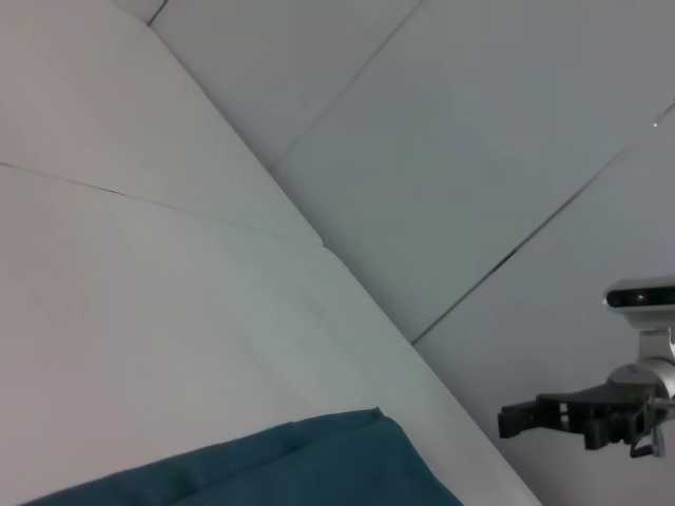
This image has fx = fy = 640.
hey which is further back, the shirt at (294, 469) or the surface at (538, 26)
the surface at (538, 26)
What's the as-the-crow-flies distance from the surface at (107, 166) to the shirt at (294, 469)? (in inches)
approx. 14.0in
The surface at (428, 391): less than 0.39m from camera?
no
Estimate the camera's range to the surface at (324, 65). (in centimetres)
approx. 107.5cm
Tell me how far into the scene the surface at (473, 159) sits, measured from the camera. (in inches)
approx. 37.9in
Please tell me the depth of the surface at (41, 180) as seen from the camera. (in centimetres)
approx. 51.5cm
